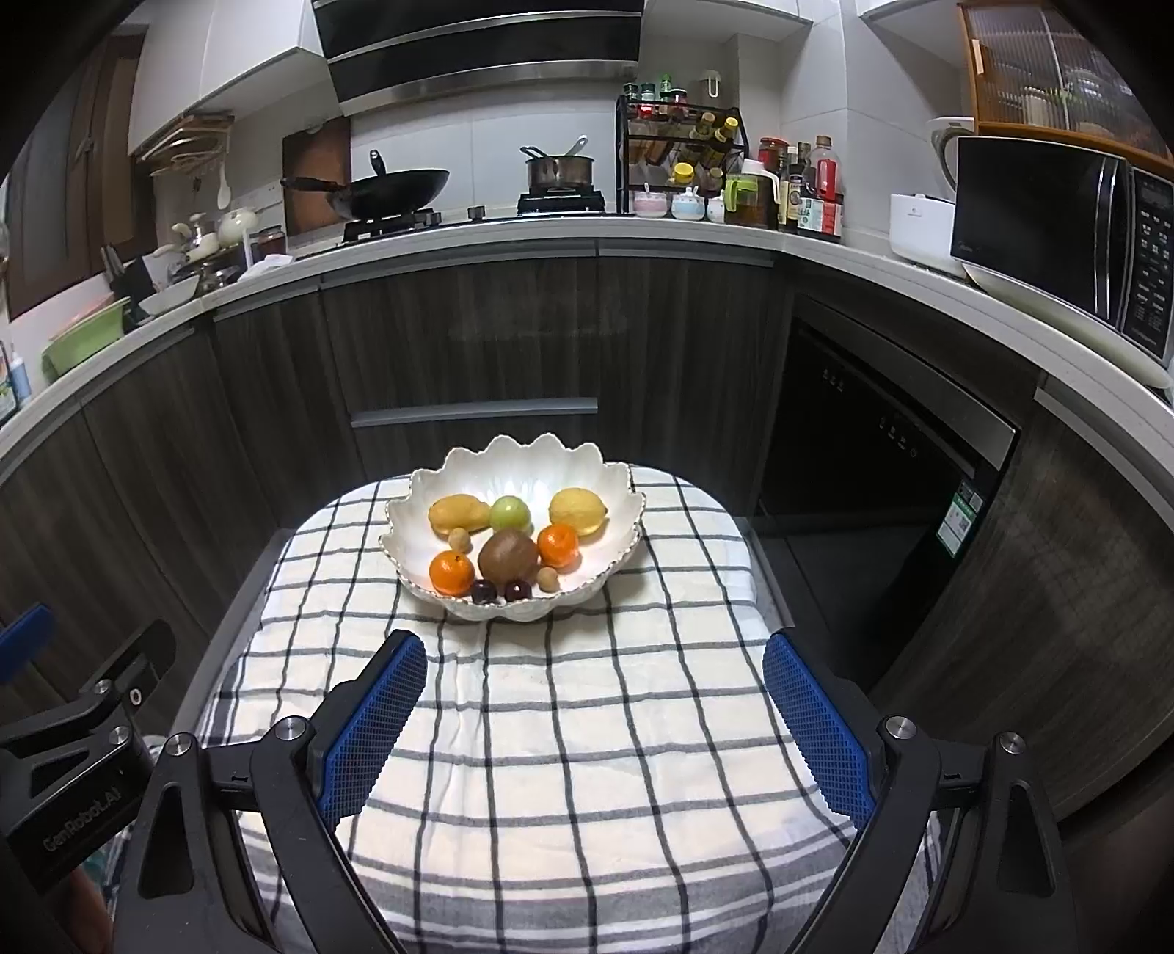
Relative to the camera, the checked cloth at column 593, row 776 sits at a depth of 31cm.
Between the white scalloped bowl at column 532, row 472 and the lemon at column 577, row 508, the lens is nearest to the lemon.
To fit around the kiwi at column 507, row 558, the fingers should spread 6cm.
